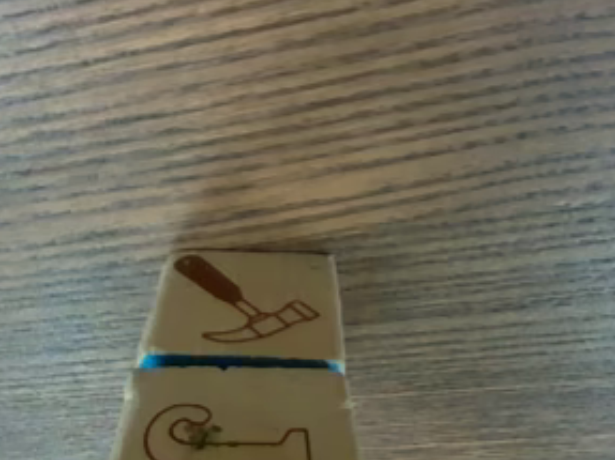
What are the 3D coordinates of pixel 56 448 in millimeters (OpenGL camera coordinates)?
(-55, -47, -144)

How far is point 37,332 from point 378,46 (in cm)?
8.2

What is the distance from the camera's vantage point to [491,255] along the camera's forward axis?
0.407 ft

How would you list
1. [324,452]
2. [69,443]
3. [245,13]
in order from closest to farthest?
[324,452]
[245,13]
[69,443]

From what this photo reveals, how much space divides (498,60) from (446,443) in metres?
0.078

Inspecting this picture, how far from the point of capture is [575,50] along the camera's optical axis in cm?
10.8

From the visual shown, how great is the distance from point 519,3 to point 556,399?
2.99 inches

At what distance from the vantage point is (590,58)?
0.358 feet

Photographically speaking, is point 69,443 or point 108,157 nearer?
point 108,157

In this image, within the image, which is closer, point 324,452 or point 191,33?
point 324,452

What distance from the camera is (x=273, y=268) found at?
11.7cm

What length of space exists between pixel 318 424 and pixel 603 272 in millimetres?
66

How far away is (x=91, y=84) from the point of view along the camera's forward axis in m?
0.109

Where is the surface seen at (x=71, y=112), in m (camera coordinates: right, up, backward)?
(-0.038, 0.019, -0.110)

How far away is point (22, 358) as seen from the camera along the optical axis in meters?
0.133

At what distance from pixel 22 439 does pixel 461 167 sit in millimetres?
106

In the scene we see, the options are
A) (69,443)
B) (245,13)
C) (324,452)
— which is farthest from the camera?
(69,443)

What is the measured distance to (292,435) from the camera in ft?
0.272

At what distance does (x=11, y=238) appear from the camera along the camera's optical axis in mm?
121

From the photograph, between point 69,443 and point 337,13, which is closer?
point 337,13

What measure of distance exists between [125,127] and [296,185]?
30 millimetres

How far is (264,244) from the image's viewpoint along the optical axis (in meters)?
0.122

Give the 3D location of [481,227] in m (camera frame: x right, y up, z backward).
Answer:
(0.029, 0.000, -0.121)
